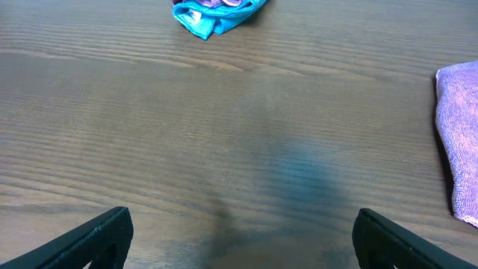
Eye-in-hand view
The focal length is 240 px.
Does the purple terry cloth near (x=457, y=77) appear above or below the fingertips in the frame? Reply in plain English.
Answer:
In the frame, the purple terry cloth near (x=457, y=77) is above the fingertips.
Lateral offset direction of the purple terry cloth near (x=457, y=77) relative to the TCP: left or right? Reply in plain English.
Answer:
Relative to the gripper, the purple terry cloth near (x=457, y=77) is on the right.
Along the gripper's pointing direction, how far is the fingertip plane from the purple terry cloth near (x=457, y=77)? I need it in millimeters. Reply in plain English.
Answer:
In the gripper's forward direction, the gap from the tips to the purple terry cloth near (x=457, y=77) measures 195 mm.
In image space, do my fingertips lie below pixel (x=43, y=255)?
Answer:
No.
